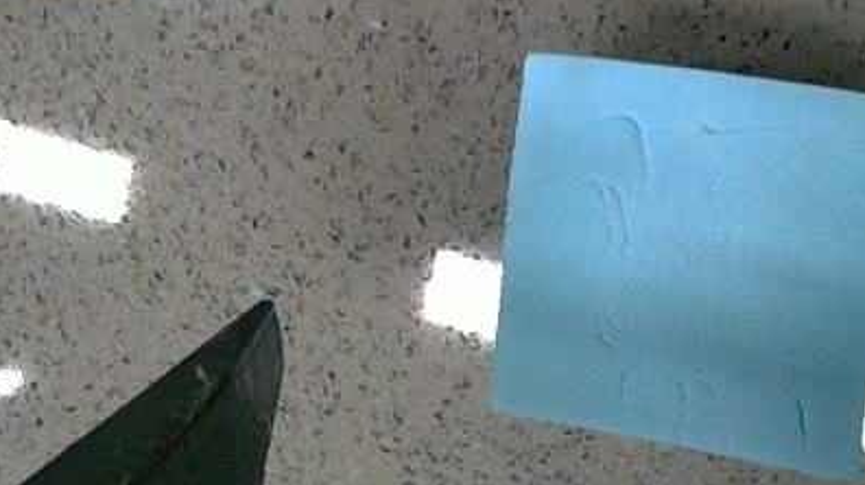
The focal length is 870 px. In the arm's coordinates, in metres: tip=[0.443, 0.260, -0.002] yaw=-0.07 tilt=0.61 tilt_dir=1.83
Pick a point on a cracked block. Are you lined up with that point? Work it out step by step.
Cracked block: pixel (704, 219)
Going straight down, the gripper lands at: (643, 297)
Gap right in the image ~ 0.009 m
Gap up in the image ~ 0.012 m
Image right, in the arm's axes = (cos(yaw), sin(yaw)) = (cos(-0.07), sin(-0.07)) = (0.998, -0.070)
Image up, in the arm's axes = (-sin(yaw), cos(yaw)) = (0.070, 0.998)
Move = gap right * image right + gap up * image up = 0.009 * (0.998, -0.070) + 0.012 * (0.070, 0.998) = (0.010, 0.011) m
New position = tip + move = (0.443, 0.260) + (0.010, 0.011) = (0.453, 0.271) m
Distance to move = sqrt(0.010**2 + 0.011**2) = 0.015 m
Lined up (within 0.02 m)? 0.015 < 0.02, so yes
